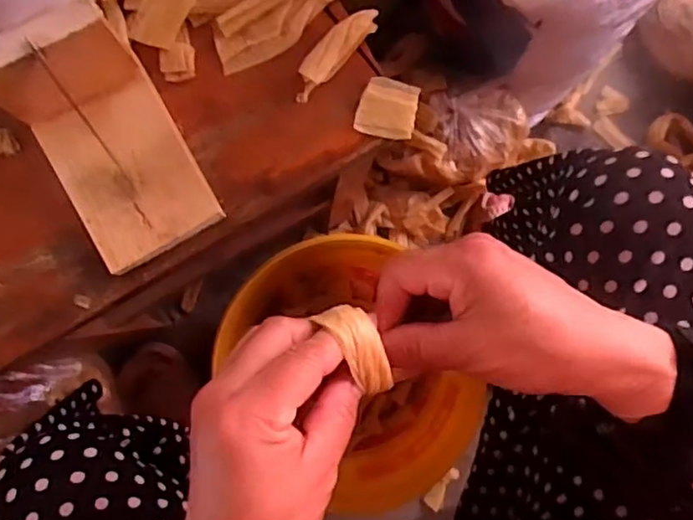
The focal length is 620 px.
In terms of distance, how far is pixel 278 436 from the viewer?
0.828 ft

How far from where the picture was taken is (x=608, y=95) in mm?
843

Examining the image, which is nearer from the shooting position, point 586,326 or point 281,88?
point 586,326

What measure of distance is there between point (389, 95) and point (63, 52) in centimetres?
19.0

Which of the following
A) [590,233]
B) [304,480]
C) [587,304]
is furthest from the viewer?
[590,233]

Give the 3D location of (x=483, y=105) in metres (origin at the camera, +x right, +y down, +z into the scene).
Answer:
(0.168, -0.189, 0.761)

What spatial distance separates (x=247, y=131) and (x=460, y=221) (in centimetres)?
47.1

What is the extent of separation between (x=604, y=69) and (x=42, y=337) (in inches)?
30.02

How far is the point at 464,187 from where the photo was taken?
0.795 m

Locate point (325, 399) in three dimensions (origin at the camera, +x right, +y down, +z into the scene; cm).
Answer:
(-1.0, 6.4, 28.1)

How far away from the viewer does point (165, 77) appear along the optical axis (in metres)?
0.396

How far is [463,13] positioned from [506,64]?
10.0 cm

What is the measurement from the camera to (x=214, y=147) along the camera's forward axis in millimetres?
393

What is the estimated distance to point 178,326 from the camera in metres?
0.797

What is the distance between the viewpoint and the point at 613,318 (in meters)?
0.283

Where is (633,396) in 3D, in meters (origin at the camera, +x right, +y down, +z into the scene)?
(0.125, 0.060, 0.268)

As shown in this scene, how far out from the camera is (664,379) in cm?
26.4

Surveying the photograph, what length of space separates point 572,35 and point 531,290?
46.7cm

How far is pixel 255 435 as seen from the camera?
0.246 metres

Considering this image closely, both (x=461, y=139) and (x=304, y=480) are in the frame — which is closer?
(x=304, y=480)

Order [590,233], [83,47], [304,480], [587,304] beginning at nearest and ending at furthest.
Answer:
[304,480] < [587,304] < [83,47] < [590,233]

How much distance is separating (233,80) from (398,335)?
0.684 feet

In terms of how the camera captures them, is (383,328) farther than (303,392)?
Yes
